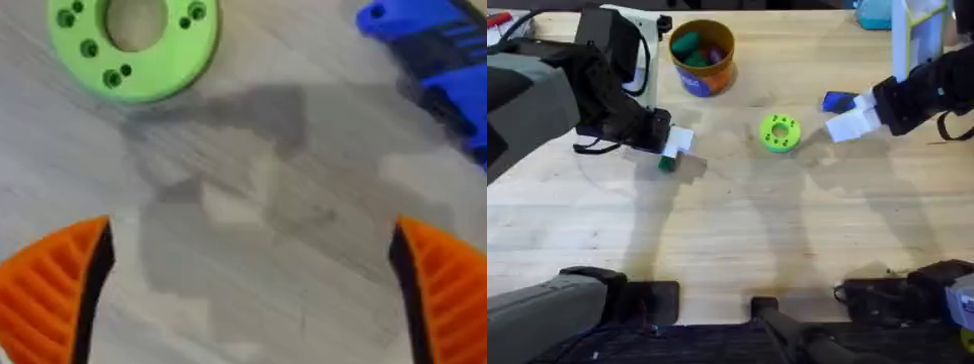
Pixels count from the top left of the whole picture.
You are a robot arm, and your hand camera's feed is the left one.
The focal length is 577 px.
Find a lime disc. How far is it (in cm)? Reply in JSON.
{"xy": [134, 21], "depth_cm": 32.1}
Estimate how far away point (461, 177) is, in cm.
34.5
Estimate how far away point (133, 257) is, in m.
0.349
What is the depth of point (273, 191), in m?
0.344
